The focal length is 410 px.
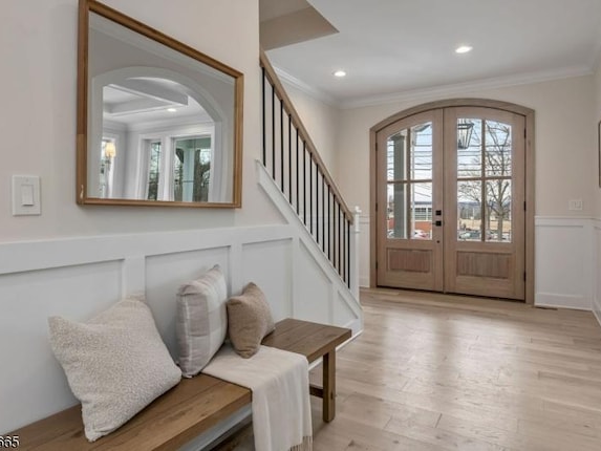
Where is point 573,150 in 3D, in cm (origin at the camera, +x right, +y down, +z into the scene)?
(297, -82, 449)

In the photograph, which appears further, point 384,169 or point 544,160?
point 384,169

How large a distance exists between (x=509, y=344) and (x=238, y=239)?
2520mm

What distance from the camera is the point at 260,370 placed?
5.56ft

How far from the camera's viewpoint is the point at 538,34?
358 cm

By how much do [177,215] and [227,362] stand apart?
0.68 m

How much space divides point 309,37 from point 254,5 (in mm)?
1438

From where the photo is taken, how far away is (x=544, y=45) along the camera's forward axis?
3845 mm

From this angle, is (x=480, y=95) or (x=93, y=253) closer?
(x=93, y=253)

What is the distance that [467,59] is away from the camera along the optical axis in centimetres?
417

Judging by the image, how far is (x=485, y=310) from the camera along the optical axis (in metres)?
4.44

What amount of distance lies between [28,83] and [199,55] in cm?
80

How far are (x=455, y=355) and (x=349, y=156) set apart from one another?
3383mm

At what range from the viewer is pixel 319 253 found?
2972 mm

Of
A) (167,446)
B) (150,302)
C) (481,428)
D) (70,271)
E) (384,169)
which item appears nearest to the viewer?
(167,446)

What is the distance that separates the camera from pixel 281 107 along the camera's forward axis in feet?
8.81

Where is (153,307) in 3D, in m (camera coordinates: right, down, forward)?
(-0.62, 0.35, 1.72)

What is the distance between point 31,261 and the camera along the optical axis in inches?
50.9

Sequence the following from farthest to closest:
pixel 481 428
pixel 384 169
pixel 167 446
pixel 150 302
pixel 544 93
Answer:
pixel 384 169
pixel 544 93
pixel 481 428
pixel 150 302
pixel 167 446

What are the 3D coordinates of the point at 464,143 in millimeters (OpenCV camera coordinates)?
(2015, -1014, 5068)

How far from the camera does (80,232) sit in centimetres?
145

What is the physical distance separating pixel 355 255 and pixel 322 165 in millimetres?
958

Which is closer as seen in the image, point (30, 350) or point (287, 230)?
point (30, 350)
